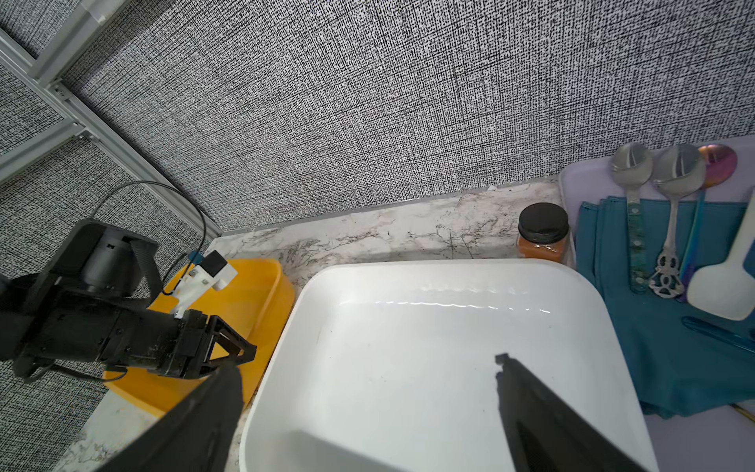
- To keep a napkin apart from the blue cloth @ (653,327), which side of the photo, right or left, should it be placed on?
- Left.
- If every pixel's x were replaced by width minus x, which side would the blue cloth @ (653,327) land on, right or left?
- Left.
